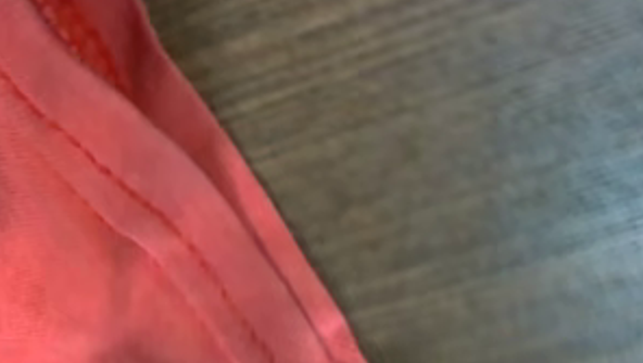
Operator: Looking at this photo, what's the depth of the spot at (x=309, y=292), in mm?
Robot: The camera is 113 mm from the spot at (x=309, y=292).
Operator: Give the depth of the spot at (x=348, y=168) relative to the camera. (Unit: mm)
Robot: It's about 109 mm away.
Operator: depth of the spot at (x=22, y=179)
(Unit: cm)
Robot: It's about 10.0 cm away.
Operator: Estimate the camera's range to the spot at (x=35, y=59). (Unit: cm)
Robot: I'd say 9.4 cm.
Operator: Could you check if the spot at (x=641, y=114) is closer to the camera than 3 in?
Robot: no
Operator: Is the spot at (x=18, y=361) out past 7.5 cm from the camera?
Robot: yes
